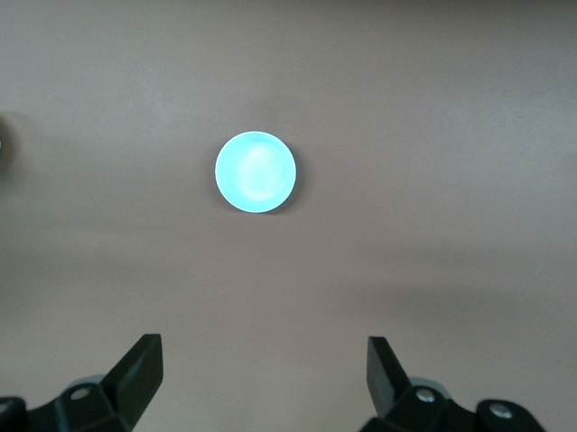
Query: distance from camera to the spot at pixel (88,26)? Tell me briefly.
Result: Estimated at 54 cm.
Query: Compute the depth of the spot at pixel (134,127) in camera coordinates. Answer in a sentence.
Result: Its depth is about 56 cm.
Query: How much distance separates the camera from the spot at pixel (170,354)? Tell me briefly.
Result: Approximately 62 cm.
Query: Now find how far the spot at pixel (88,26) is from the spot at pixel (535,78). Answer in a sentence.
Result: The distance is about 69 cm.
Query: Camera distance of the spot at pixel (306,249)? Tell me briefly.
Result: Around 58 cm.
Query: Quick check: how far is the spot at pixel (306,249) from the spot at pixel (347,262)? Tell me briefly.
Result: About 7 cm, straight-line.
